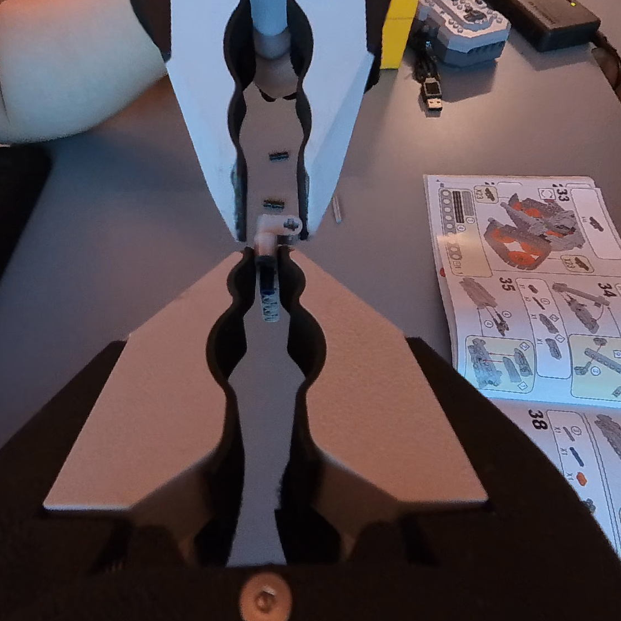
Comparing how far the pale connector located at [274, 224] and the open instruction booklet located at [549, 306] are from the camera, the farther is the open instruction booklet.
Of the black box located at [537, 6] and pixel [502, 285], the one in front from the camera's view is pixel [502, 285].
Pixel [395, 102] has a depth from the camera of 41cm.
